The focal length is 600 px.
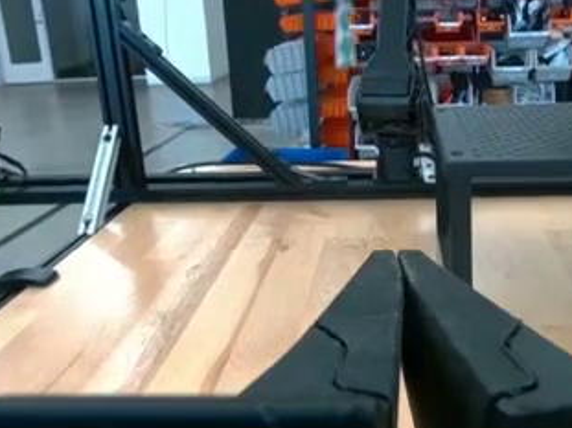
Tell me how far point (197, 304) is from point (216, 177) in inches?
12.57

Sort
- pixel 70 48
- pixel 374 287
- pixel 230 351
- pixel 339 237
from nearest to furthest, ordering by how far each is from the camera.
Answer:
pixel 374 287 → pixel 230 351 → pixel 339 237 → pixel 70 48

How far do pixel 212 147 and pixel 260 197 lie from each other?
2.66 m

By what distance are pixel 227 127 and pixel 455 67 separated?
169.7 centimetres

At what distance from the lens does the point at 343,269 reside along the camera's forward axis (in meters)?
0.58

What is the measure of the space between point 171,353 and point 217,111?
38.3cm

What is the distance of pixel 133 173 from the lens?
81.2 centimetres

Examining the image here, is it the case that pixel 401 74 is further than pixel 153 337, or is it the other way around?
pixel 401 74

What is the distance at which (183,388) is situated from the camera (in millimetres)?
429

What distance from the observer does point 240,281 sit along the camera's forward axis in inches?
22.75

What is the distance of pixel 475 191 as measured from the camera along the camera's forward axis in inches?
29.53

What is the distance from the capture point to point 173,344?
0.48 m

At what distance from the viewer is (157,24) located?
4.87 meters

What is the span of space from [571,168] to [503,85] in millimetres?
1929

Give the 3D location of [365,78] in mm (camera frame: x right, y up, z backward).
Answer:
(100, 171, -733)

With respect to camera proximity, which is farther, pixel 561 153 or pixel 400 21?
pixel 400 21

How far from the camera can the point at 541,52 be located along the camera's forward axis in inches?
82.37

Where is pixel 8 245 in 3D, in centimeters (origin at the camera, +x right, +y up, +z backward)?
(-135.4, -14.7, -304.5)

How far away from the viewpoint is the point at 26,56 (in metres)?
4.80

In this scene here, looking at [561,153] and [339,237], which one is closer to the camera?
[561,153]

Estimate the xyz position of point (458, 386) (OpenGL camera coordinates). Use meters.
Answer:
(0.020, -0.020, -0.068)

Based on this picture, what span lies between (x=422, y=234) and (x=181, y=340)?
291 millimetres

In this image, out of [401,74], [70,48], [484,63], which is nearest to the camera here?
[401,74]
